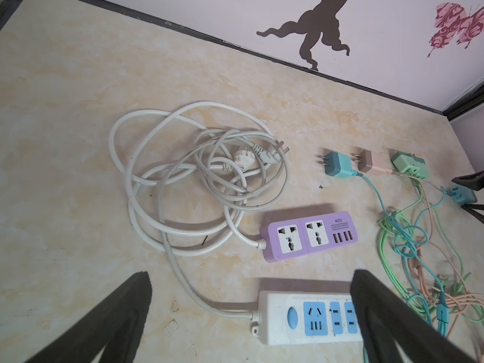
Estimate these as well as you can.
**Question:** Subtracting the camera distance of the white power strip at (302, 318) from that of the plug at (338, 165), is the result positive or negative?
**Answer:** positive

**Question:** With image rows numbered from the top starting at zero, is the row number of the white power strip at (302, 318) larger than that of the plug?
**Answer:** yes

**Question:** If rows were numbered upward starting from the bottom edge, which of the white power strip at (302, 318) or the plug would be in a lower-numbered row?
**Answer:** the white power strip

**Question:** Starting at the camera, which would the arm touch after the shorter straight move, the plug or the white power strip at (302, 318)?
**Answer:** the white power strip

